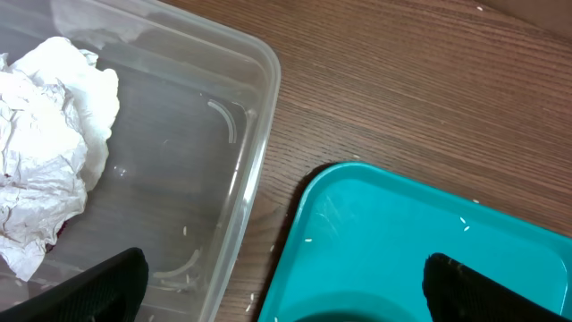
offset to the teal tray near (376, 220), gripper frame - right: 82 mm, down: 90 mm, forward: 141 mm
